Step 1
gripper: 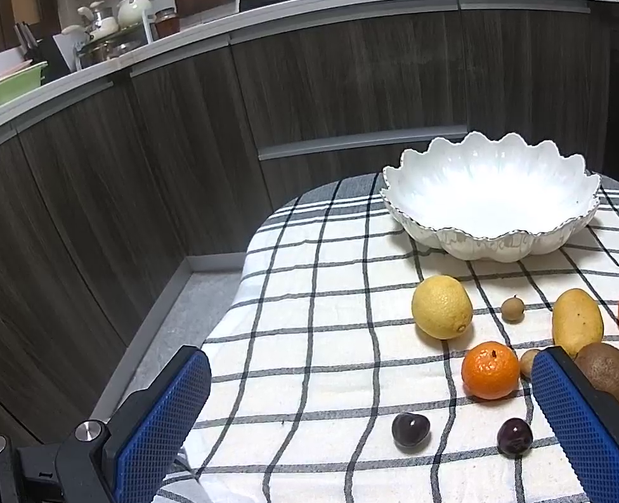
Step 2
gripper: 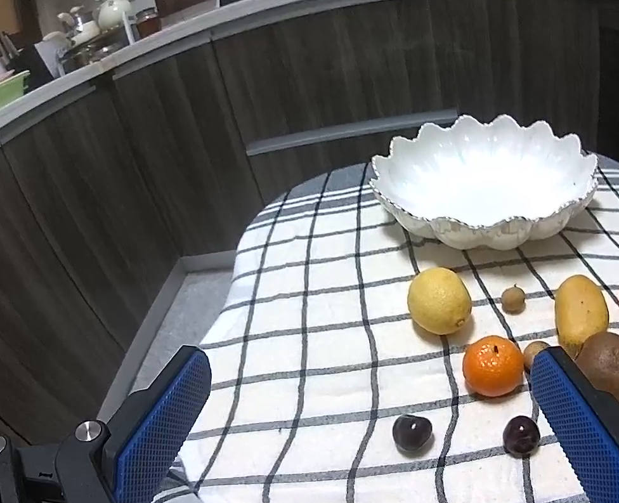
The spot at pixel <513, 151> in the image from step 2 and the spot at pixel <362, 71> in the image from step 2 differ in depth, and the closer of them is the spot at pixel <513, 151> in the image from step 2.
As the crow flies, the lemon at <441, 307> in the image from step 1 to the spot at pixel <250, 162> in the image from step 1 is 0.897 metres.
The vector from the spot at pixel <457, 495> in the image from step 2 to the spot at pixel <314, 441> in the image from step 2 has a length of 0.116 metres.
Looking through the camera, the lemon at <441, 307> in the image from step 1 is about 0.316 metres away.
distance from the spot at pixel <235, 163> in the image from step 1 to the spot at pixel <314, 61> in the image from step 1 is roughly 0.381 metres
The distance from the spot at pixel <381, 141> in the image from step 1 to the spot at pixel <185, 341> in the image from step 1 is 0.822 metres.
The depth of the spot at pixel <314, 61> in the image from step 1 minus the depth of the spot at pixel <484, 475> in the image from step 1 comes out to 0.687 metres.
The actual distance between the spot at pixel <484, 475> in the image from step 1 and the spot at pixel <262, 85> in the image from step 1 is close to 0.991 metres.
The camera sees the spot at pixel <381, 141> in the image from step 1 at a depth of 0.997 metres.
